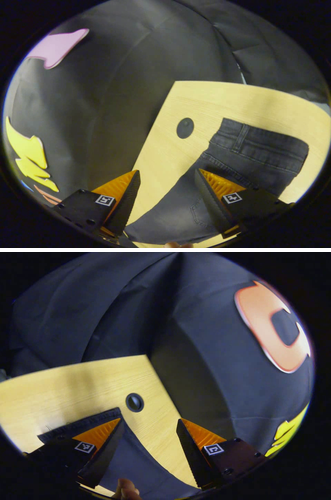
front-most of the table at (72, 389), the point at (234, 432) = the table at (72, 389)
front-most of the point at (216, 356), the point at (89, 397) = the point at (89, 397)
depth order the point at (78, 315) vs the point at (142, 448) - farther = the point at (78, 315)
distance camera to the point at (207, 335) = 0.27 m
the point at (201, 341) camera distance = 0.29 m
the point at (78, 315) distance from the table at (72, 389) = 0.40 m
